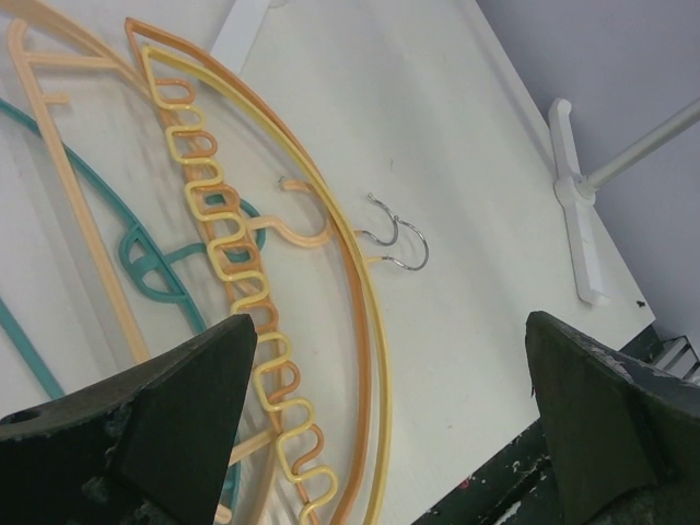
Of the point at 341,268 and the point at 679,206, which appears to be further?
the point at 679,206

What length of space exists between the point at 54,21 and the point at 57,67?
0.039 meters

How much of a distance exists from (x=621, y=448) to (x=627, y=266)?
2.485 feet

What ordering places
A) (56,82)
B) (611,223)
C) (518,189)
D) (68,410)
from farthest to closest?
1. (611,223)
2. (518,189)
3. (56,82)
4. (68,410)

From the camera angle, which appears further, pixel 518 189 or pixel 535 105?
pixel 535 105

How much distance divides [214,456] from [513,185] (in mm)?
576

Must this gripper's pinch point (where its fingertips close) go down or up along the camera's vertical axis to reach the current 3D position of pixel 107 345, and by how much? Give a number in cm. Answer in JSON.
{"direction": "down", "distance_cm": 3.3}

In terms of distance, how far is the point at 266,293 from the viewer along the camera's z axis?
35.4cm

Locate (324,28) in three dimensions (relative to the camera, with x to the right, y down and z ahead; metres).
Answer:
(-0.028, -0.270, 0.551)

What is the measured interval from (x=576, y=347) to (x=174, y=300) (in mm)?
294

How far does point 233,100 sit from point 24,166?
0.158m

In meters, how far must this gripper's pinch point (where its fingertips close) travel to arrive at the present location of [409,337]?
0.290

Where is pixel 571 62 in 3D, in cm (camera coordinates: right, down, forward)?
(35.7, -32.2, 72.7)

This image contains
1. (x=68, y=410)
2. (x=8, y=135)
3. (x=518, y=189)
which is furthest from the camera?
(x=518, y=189)

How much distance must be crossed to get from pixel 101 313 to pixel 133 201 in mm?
87

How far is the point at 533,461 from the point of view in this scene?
1.511 feet

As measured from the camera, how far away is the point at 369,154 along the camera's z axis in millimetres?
502

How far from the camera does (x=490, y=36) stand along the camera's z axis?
75.9 centimetres

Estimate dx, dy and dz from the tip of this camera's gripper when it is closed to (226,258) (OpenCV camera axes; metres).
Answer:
(-0.104, -0.022, 0.218)

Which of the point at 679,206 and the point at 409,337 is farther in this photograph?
the point at 679,206

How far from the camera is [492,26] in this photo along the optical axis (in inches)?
32.31

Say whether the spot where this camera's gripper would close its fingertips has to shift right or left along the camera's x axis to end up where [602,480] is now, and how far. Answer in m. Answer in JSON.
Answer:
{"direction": "right", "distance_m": 0.038}

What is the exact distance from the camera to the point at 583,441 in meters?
0.099

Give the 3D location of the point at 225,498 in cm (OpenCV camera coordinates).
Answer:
(-7.8, 15.0, 30.7)

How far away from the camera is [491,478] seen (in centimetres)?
42.2

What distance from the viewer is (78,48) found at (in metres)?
0.391

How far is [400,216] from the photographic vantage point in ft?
1.598
